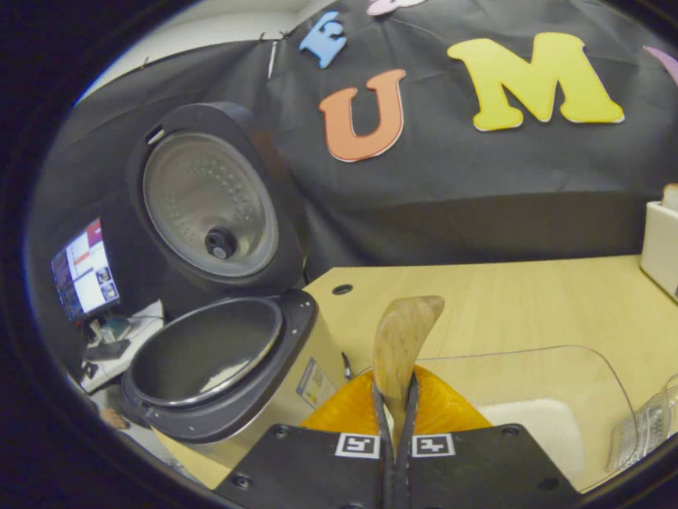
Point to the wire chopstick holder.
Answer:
(665, 415)

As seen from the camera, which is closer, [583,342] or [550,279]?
[583,342]

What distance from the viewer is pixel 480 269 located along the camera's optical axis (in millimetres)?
503

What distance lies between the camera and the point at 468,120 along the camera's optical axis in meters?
0.483

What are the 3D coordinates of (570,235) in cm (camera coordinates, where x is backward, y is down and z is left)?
(-40.2, -6.4, -50.9)

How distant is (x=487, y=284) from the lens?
437 millimetres

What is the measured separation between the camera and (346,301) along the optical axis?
0.564 meters

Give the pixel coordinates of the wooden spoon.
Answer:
[405,337]

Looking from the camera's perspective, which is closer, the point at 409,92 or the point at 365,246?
the point at 409,92

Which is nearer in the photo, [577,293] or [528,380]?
[528,380]

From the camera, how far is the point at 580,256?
399mm

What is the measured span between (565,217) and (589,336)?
0.340 m

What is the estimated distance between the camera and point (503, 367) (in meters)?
0.235

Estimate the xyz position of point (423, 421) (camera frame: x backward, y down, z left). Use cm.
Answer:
(-7.5, 7.2, -2.9)

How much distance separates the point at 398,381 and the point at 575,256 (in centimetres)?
60.6

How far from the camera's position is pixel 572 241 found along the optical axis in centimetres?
40.2

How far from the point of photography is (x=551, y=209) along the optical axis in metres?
0.415

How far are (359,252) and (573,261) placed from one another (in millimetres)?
646

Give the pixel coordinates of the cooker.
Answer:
(225,368)

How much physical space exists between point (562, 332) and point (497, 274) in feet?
0.776
